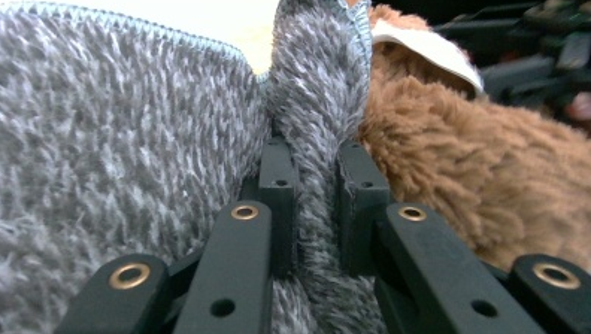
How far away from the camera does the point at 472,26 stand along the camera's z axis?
21.0 centimetres

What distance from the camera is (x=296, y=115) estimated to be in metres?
0.10

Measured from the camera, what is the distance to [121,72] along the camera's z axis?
0.09 metres

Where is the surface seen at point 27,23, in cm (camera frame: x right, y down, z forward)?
(-7.0, -3.8, 8.3)

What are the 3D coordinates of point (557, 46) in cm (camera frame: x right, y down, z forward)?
(14.4, -6.6, 18.0)

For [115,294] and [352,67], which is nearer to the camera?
[115,294]

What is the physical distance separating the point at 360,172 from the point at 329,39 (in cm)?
4.2

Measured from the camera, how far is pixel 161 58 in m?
0.09

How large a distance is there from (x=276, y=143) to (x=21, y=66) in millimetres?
70

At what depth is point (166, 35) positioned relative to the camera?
9.4 centimetres

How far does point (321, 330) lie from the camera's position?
0.300 ft

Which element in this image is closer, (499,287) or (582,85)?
(499,287)

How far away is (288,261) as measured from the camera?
8.5cm

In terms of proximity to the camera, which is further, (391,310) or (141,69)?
(141,69)

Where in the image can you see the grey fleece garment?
(108, 154)

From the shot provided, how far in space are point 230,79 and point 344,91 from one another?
0.117ft

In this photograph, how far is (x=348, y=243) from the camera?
0.08m

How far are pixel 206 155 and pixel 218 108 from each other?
1.5 centimetres
